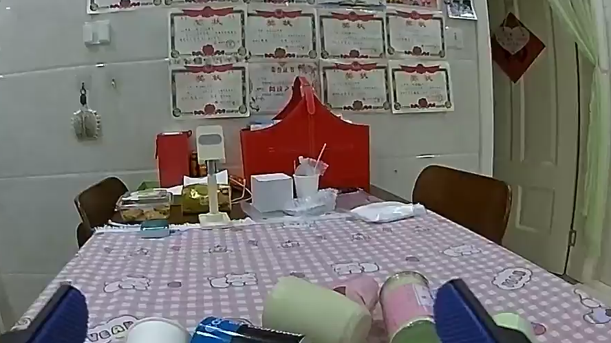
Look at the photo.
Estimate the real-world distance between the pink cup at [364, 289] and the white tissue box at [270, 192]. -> approx. 25 in
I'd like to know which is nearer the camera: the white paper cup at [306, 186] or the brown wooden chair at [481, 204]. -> the brown wooden chair
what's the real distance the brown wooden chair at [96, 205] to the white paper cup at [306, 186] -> approx. 22 in
